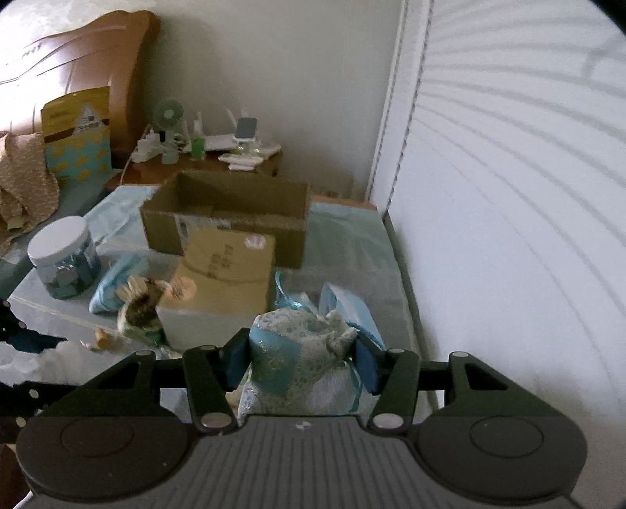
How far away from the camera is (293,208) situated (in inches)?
18.16

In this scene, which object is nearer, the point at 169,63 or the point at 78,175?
the point at 78,175

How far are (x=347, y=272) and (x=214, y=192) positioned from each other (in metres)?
0.254

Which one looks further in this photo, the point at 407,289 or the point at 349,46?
the point at 349,46

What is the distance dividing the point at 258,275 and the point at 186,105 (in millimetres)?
982

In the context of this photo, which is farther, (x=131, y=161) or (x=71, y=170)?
(x=131, y=161)

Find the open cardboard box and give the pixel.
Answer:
[225,213]

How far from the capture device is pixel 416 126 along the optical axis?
17.10 inches

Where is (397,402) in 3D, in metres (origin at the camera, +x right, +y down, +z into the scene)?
(0.022, 0.032, 0.062)

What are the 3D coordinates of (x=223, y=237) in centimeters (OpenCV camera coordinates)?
(-9.0, -3.5, 31.7)

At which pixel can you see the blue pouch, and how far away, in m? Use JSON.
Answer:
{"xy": [301, 352], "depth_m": 0.116}

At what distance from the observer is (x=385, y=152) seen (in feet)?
2.690

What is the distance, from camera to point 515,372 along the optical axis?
152mm

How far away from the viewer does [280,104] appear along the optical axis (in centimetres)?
91.4

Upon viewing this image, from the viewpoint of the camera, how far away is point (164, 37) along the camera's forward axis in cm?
73.7

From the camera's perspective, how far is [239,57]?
811 millimetres

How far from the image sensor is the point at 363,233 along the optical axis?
18.20 inches

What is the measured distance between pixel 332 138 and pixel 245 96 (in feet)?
1.162

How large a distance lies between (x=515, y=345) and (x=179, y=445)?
20.7 cm
